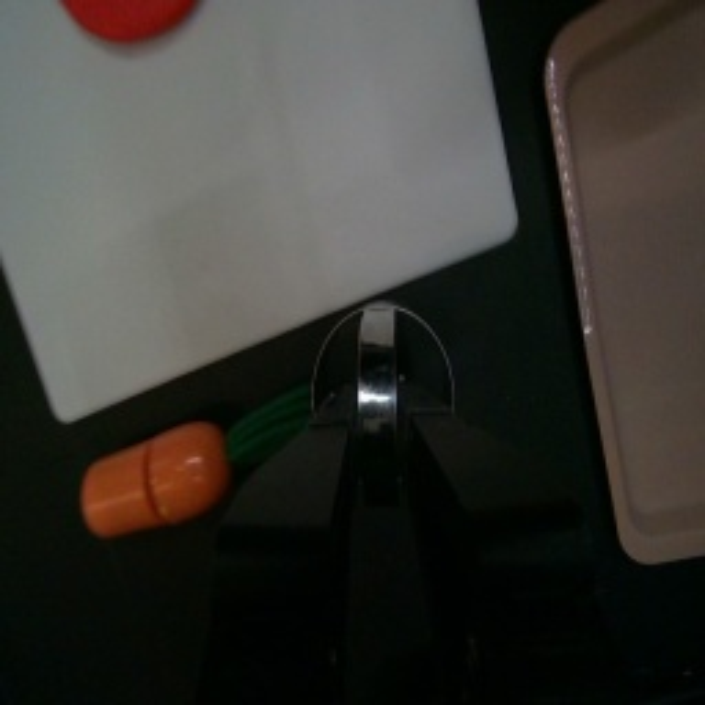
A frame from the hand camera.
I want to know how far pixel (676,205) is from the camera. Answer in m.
It's about 0.218 m away.
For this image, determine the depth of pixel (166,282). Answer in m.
Its depth is about 0.237 m.
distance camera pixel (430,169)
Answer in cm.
Somewhere near 21.9 cm.
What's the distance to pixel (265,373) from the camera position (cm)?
I'd say 25.3 cm.
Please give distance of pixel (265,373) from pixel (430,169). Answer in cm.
Somewhere around 12.5 cm.
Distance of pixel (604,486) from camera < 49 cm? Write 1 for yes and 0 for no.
1
